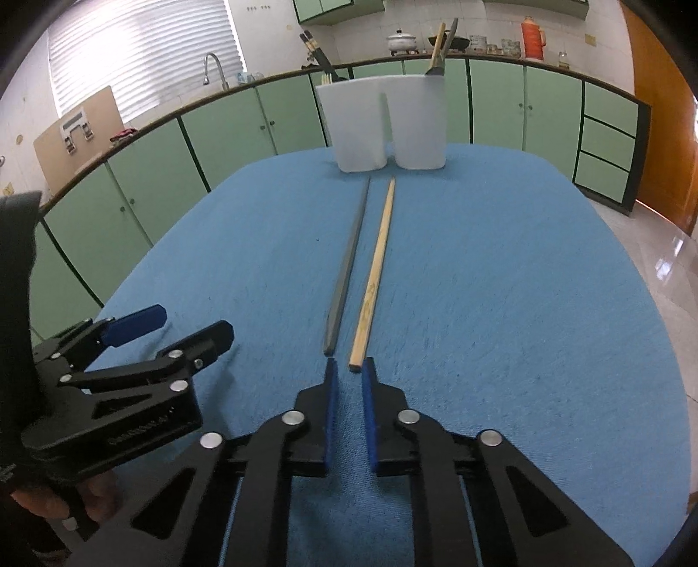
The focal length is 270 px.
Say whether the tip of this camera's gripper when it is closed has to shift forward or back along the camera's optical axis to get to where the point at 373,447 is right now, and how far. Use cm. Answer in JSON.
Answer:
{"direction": "back", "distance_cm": 5.8}

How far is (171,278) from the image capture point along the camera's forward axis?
23.7 centimetres

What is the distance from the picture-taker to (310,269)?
19.7cm

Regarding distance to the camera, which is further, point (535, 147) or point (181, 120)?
point (535, 147)

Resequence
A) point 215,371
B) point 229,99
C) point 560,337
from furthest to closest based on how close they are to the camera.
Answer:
point 229,99
point 215,371
point 560,337

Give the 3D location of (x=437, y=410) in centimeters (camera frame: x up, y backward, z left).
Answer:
(-5.2, -11.1, -4.1)

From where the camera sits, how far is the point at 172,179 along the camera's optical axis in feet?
3.50

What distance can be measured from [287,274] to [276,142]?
5.224 feet

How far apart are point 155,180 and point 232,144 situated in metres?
0.48

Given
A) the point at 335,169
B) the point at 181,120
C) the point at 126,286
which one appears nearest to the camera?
the point at 126,286

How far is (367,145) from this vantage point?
28.8 centimetres

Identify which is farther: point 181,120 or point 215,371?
point 181,120

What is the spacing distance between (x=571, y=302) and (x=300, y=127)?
1.84m

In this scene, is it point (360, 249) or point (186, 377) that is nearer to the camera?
point (186, 377)

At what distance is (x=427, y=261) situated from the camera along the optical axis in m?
0.18

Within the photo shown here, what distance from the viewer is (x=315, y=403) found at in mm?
92

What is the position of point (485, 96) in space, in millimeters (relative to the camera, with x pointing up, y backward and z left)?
(1230, -1138, -836)

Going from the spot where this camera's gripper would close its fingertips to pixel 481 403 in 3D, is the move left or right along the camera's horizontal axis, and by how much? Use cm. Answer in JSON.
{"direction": "right", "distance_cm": 6.1}

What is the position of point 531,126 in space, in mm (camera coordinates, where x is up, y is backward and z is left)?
(1022, -1076, -1089)

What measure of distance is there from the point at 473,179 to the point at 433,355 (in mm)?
235

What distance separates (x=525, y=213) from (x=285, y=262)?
225 millimetres

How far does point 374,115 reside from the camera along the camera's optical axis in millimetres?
259

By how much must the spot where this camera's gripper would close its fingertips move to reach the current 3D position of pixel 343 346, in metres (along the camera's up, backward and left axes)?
(0.009, -0.016, 0.004)

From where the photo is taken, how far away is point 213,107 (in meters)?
1.03

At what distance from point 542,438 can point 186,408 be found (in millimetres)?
152

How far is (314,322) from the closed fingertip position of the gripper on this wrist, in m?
0.04

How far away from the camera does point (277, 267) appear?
207 millimetres
